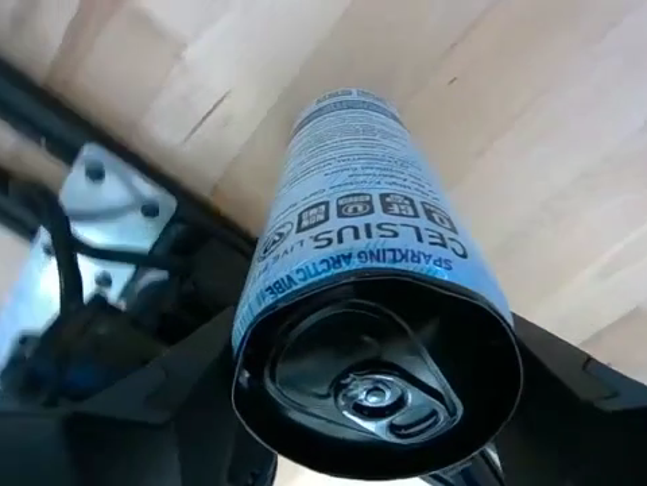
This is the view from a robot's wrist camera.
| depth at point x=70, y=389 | 11.1 cm |
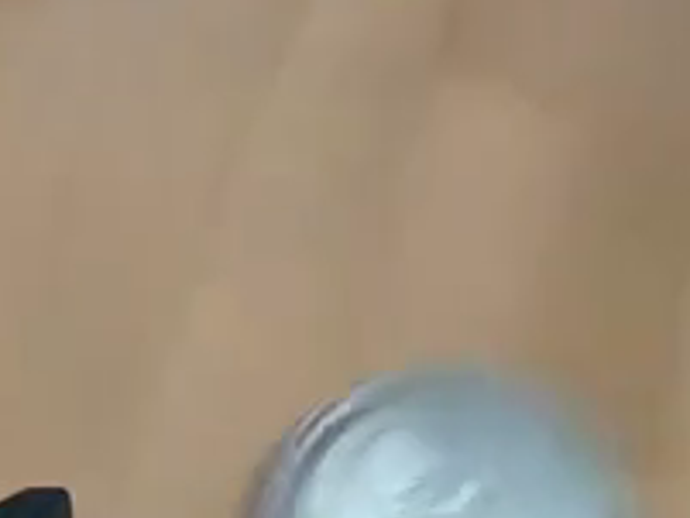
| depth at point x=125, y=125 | 35.6 cm |
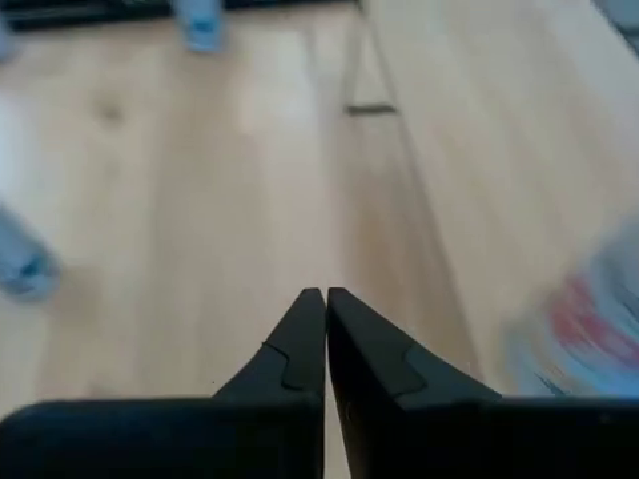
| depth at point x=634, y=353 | 16.2 cm |
